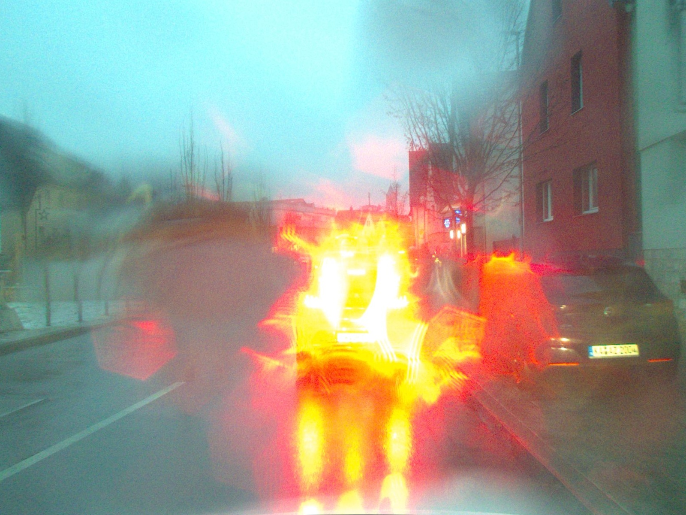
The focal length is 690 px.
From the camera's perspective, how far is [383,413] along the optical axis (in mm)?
9301

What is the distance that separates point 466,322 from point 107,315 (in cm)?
910

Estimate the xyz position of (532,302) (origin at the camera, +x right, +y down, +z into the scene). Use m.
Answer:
(2.14, 0.48, 7.75)

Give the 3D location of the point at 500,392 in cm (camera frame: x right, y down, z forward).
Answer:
(181, 147, 791)

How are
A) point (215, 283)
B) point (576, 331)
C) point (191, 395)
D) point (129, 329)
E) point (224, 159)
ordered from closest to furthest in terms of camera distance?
1. point (576, 331)
2. point (191, 395)
3. point (129, 329)
4. point (215, 283)
5. point (224, 159)

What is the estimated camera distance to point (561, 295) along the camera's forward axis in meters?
7.40

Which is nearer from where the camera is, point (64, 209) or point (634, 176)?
point (634, 176)

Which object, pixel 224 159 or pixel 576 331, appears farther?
pixel 224 159

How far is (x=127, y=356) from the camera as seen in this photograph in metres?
10.8

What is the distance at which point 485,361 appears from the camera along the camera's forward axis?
33.4ft

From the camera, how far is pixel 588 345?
23.7 ft

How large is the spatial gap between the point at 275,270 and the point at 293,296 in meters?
39.5

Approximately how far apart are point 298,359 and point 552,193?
1387 centimetres

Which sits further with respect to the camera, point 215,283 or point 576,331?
point 215,283

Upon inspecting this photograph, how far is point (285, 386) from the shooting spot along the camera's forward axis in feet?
28.2

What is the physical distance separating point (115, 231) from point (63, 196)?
999 inches

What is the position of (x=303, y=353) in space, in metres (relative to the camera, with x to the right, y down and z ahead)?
(-0.54, 1.25, 9.42)

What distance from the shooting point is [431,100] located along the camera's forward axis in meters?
14.4

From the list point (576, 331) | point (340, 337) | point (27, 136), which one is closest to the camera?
point (576, 331)

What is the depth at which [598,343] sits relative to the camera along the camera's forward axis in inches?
285

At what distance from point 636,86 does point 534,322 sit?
2650mm

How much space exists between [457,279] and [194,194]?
1320 cm

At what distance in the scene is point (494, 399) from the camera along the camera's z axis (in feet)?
25.0
